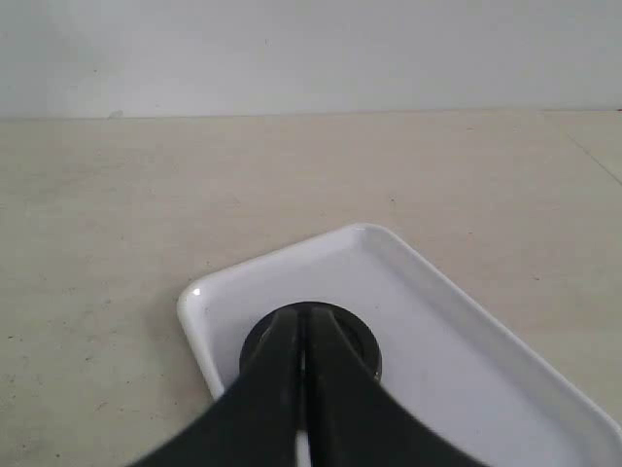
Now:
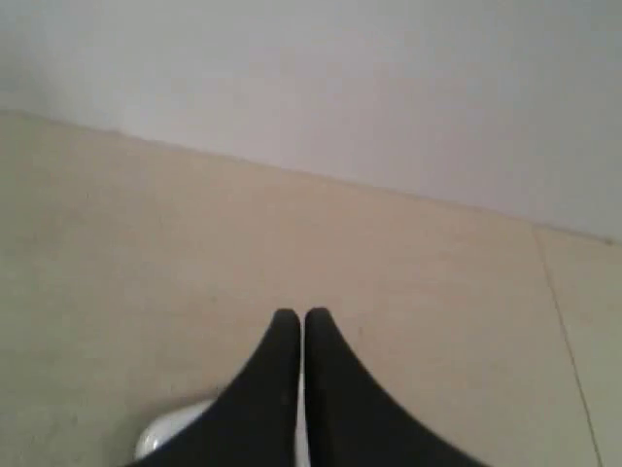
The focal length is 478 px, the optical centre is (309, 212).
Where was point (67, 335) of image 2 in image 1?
[90, 247]
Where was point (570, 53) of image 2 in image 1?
out of view
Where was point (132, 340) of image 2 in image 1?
[158, 240]
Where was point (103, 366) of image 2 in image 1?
[131, 260]
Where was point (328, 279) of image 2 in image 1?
[348, 176]
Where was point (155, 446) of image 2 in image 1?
[198, 298]
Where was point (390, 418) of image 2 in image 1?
on the gripper
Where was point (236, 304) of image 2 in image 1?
[259, 203]
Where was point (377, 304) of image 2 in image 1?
[403, 182]
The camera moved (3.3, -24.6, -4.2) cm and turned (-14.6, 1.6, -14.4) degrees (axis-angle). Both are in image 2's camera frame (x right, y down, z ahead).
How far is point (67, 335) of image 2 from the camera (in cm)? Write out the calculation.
In image 1: (90, 247)
Lens distortion: small
With the camera's turn undone = (90, 247) rotated by (14.6, -1.6, 14.4) degrees = (81, 65)
Disparity in y = 65 - 335 = -270 px
Pixels from centre = 65 - 212 = -147 px
Depth = (focal length · move down - pixels from centre · move ahead) / disparity = (478 · (-24.6) - (-147) · (-4.2)) / (-270) = (-11758.8 - 617.4) / (-270) = -12376.2 / (-270) = 45.8 cm
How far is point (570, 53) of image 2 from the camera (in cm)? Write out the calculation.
In image 1: out of view, so can't triangulate
Estimated depth ≈ 47.3 cm
